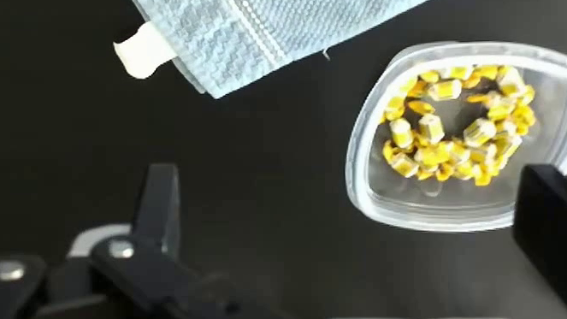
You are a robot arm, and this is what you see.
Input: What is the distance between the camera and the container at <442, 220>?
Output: 58.2 centimetres.
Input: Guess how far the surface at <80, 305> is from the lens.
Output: 11.0 centimetres.
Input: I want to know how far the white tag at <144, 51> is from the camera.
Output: 46.4 centimetres.
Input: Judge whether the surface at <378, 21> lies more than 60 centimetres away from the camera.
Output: No.
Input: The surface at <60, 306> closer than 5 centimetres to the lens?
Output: No.
